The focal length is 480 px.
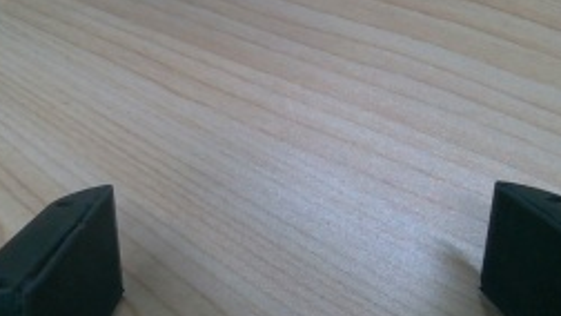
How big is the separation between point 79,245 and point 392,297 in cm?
6.3

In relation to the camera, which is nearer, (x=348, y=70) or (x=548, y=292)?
(x=548, y=292)

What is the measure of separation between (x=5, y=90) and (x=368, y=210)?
9.9cm

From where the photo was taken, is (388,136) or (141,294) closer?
(141,294)

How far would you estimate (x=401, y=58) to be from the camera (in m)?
0.14

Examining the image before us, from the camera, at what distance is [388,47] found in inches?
5.49

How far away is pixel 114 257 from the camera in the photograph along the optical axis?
0.09m

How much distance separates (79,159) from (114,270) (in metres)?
0.04

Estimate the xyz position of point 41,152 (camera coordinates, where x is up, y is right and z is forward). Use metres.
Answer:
(0.001, -0.059, 0.116)

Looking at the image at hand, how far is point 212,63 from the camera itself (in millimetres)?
134

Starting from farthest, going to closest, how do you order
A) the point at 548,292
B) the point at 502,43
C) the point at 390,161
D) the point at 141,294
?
1. the point at 502,43
2. the point at 390,161
3. the point at 141,294
4. the point at 548,292

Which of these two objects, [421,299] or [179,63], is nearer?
[421,299]

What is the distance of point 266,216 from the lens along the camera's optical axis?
0.11m

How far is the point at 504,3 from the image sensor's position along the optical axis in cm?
15.1

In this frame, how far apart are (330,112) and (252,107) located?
0.02 metres

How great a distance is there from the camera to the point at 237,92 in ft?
0.42

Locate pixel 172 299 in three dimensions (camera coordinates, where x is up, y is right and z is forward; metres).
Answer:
(-0.029, -0.022, 0.098)

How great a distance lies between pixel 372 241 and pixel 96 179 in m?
0.07

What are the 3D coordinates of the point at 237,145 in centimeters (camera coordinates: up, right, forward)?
(0.3, -1.1, 12.0)

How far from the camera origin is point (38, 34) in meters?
0.14

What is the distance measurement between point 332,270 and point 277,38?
70 mm

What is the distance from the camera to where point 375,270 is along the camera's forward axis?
103mm

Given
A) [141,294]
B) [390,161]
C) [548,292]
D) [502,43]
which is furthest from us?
[502,43]
